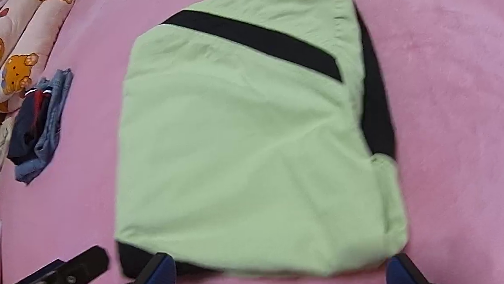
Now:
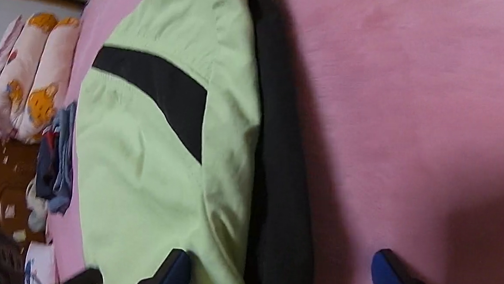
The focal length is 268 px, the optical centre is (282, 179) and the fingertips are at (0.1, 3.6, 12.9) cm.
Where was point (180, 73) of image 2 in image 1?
[305, 44]
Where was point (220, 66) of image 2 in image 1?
[340, 48]
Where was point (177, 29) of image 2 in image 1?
[295, 20]
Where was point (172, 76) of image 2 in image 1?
[297, 44]
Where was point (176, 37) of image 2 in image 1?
[294, 24]
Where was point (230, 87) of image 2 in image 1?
[349, 58]
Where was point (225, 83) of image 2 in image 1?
[348, 58]
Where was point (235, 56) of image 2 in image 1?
[350, 46]
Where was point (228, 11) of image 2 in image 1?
[348, 23]
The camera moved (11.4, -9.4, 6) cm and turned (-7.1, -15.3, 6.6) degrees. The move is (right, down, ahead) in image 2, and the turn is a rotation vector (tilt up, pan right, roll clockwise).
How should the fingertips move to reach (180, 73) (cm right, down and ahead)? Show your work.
Same point in image 1: (305, 44)
Lens distortion: large, but it has little effect on this depth
With the camera's turn undone = (305, 44) rotated by (7.1, 15.3, -6.6) degrees = (365, -16)
Shift in x = 365 - 180 = 185 px
Pixels from centre = 365 - 282 = 83 px
Depth = (focal length × move right - pixels from centre × move ahead) / shift = (268 × 11.4 - 83 × 6) / 185 = (3055.2 - 498) / 185 = 2557.2 / 185 = 13.8 cm
Right of the camera ≈ -5.9 cm
Down from the camera ≈ -6.1 cm
From the fingertips = (right, down, depth) - fingertips = (-5.9, -6.1, 13.8) - (0.1, 3.6, 12.9) = (-6.0, -9.7, 0.9) cm
Between the fingers? no
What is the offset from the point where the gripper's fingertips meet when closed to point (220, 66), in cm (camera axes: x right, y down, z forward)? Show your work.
Same point in image 1: (340, 48)
Lens distortion: too large to triangulate
Depth ≈ 11.4 cm
Right of the camera ≈ -2.9 cm
Down from the camera ≈ -5.2 cm
From the fingertips = (right, down, depth) - fingertips = (-2.9, -5.2, 11.4) - (0.1, 3.6, 12.9) = (-3.0, -8.8, -1.5) cm
Between the fingers? no
